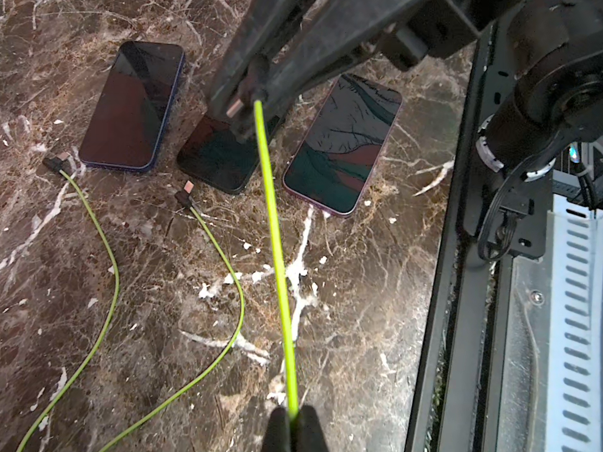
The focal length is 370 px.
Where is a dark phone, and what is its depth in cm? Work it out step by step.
Pixel: (120, 145)
Edge pixels: (100, 95), (167, 115)
Size in pixels = √((167 − 100)² + (115 − 95)²) = 70 px
Real size ≈ 7.3 cm
Distance = focal length × real size / size in pixels = 370 × 7.3 / 70 = 38.6 cm
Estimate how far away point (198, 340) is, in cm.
28.7
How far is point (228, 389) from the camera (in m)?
0.273
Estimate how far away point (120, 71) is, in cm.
39.1
